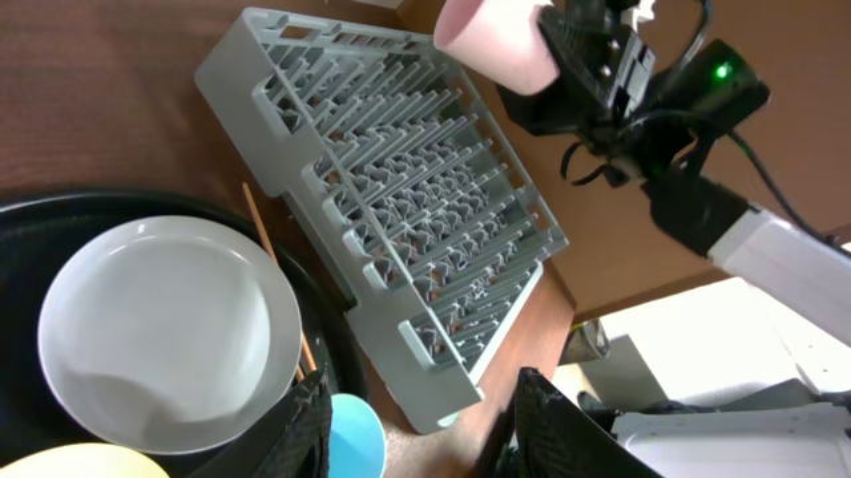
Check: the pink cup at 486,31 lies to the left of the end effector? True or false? false
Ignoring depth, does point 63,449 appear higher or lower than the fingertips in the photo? lower
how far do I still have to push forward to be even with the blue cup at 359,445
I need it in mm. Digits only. 170
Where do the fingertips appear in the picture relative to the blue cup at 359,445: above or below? above
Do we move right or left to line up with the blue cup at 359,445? left
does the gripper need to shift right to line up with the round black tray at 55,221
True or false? false
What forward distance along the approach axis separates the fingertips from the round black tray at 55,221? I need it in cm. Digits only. 21.4
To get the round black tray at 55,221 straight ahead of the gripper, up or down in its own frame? down
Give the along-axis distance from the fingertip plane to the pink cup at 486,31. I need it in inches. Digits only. 9.1
